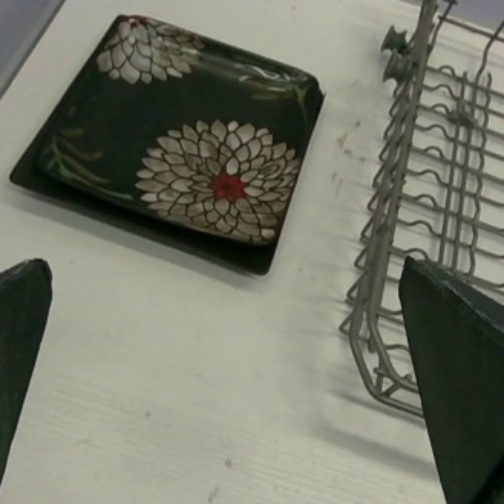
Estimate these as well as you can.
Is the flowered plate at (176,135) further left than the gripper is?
Yes
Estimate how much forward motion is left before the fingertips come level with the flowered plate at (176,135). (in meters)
0.293
